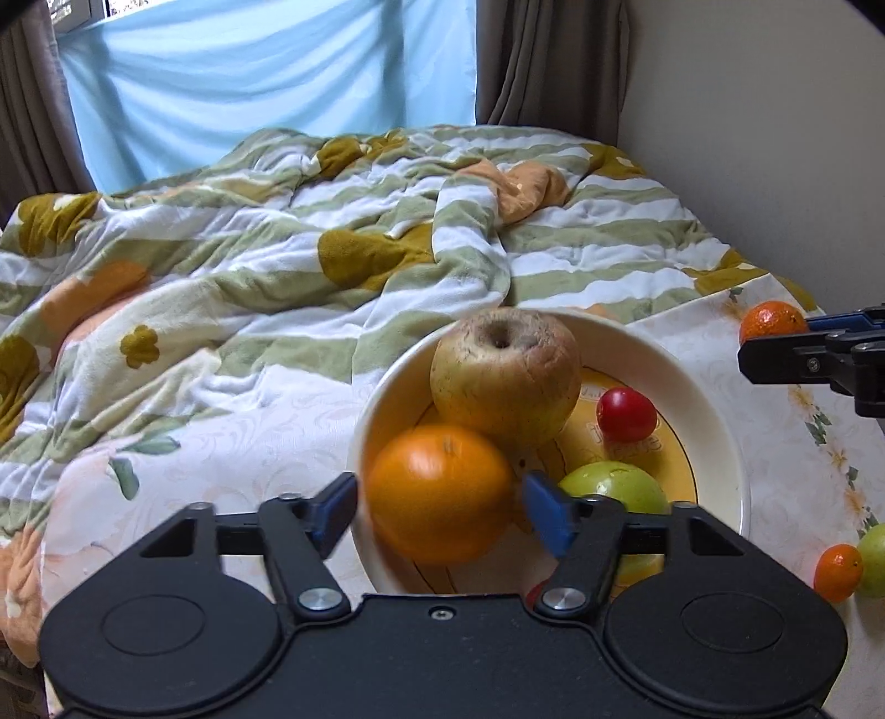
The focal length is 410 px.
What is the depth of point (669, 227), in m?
0.67
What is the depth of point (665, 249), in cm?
64.5
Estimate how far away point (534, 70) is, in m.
0.93
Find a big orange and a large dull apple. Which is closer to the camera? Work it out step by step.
Big orange: at (440, 493), depth ≈ 14.6 cm
Large dull apple: at (506, 376), depth ≈ 16.6 cm
Compare the depths: 14.6 < 16.6
Closer to the camera: big orange
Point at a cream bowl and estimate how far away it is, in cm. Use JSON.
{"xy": [675, 395], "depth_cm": 21.0}
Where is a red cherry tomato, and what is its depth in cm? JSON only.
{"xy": [626, 413], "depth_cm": 19.8}
